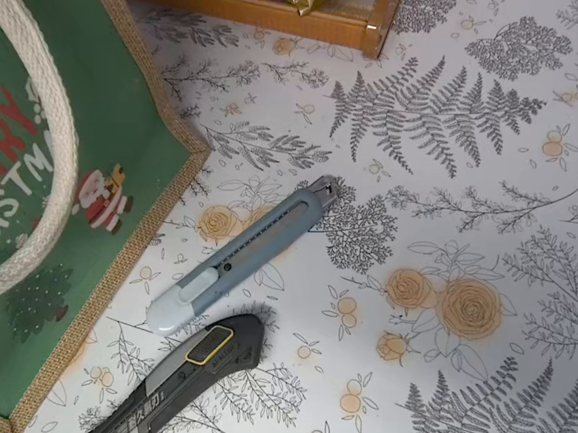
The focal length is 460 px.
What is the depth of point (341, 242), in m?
0.340
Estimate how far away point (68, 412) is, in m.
0.331
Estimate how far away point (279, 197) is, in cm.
35.9
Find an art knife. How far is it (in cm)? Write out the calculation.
Location: (299, 211)
Edges: (149, 328), (336, 183)
Span in the image = √((336 − 149)² + (328 − 183)²) = 237 px
Physical span ≈ 17.3 cm
Depth = focal length × physical span ÷ span in the image = 460 × 17.3 ÷ 237 = 33.6 cm
